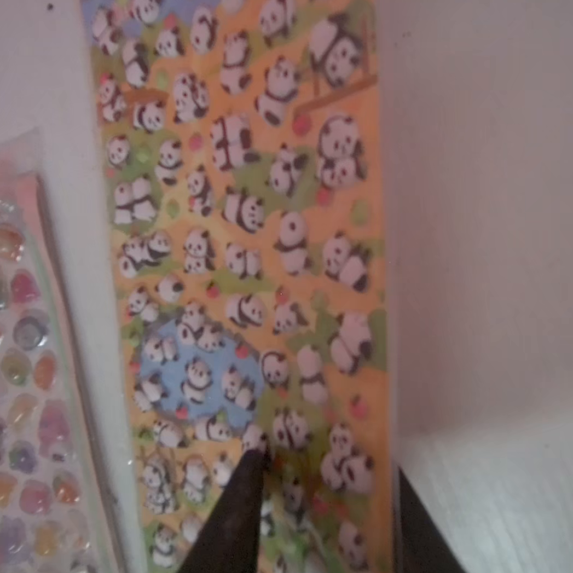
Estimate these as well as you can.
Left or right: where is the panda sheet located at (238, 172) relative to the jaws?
left
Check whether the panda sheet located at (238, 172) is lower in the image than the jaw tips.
Nope
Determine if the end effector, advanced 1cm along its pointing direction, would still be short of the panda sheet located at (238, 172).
Yep
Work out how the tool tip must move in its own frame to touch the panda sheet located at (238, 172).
Left: 1.9cm; up: 6.6cm; forward: 2.6cm
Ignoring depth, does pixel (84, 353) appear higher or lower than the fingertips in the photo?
Higher
